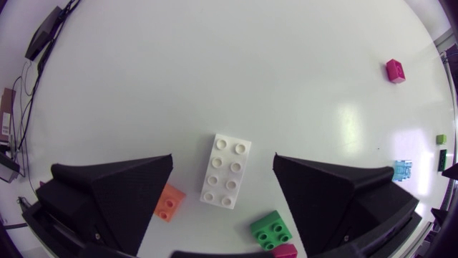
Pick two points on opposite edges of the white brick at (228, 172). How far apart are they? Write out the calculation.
Physical size ≈ 3.4 cm
Opposite edges: (206, 167), (243, 176)
Size in pixels = √((243 - 206)² + (176 - 167)²) = 38 px
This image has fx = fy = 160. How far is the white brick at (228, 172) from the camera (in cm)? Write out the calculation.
Depth = focal length × physical size / size in pixels = 160 × 3.4 / 38 = 14.3 cm
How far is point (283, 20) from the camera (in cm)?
17.1
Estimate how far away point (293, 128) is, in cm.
15.1
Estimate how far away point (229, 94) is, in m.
0.162
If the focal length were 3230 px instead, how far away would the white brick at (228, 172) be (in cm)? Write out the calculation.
Depth = focal length × physical size / size in pixels = 3230 × 3.4 / 38 = 289.0 cm
